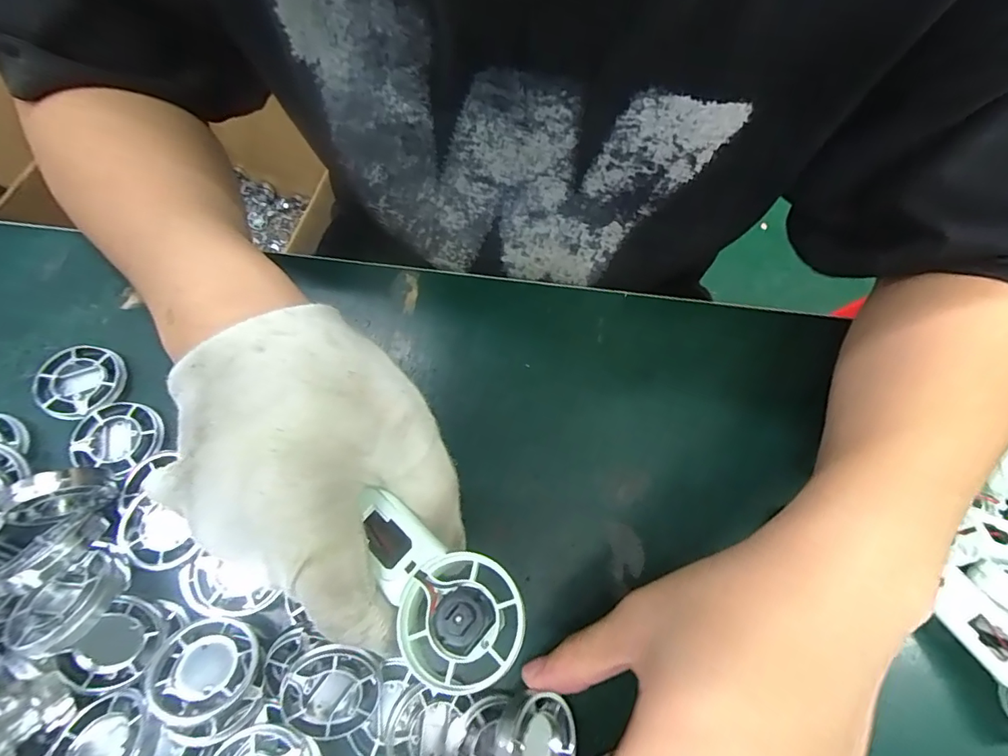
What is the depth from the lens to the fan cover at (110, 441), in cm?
24.3
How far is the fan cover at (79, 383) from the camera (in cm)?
25.1
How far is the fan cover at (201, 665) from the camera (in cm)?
20.0
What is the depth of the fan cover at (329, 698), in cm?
19.9
